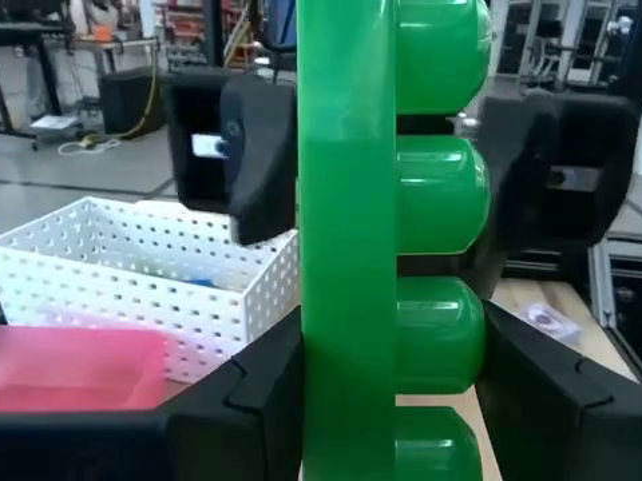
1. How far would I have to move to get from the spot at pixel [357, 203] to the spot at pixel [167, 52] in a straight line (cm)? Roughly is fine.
about 503 centimetres
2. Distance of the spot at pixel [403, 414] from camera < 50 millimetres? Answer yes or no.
no
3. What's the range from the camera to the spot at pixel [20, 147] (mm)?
about 4105 millimetres
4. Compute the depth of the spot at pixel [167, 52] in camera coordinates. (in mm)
about 4483 millimetres
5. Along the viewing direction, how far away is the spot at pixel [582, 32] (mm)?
about 4030 millimetres
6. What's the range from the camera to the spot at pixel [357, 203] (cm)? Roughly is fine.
about 8 centimetres
